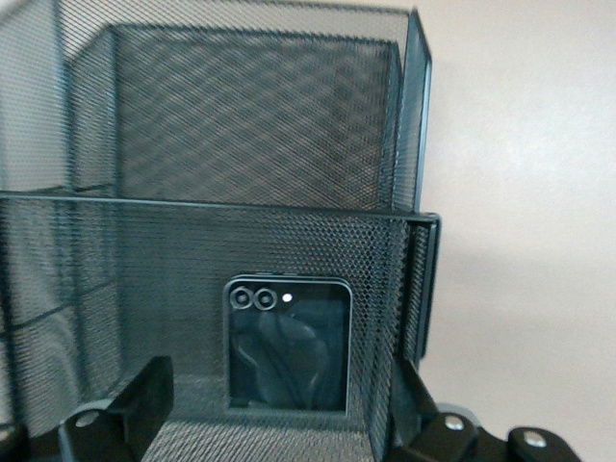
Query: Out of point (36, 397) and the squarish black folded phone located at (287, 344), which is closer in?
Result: the squarish black folded phone located at (287, 344)
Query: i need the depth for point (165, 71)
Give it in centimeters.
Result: roughly 31.8cm
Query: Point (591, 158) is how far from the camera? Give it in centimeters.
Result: roughly 33.6cm
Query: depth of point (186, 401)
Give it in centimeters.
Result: roughly 33.8cm
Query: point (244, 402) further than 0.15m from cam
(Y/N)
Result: Y
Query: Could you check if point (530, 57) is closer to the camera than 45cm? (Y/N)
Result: Y
